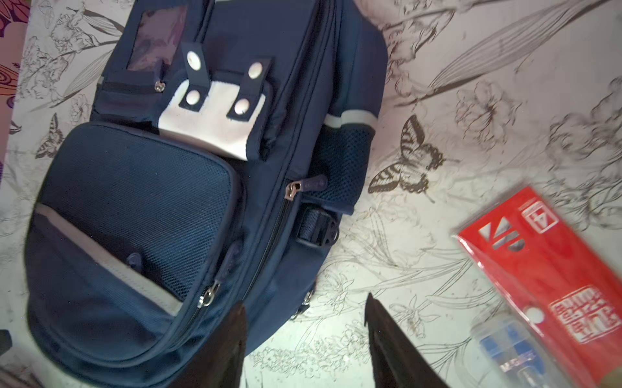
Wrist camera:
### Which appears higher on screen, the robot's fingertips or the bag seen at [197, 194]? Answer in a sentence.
The bag seen at [197, 194] is higher in the photo.

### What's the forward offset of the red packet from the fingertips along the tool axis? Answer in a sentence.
Along where the gripper points, the separation between its tips and the red packet is 3 inches.

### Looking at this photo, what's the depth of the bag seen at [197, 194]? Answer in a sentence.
In this image, the depth of the bag seen at [197, 194] is roughly 7 inches.

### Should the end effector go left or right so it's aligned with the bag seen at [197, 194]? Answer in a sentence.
In this image, the bag seen at [197, 194] sits on the gripper's left.

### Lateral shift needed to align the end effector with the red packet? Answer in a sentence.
Seen from the wrist camera, the red packet is offset from the fingertips by 9 inches to the right.

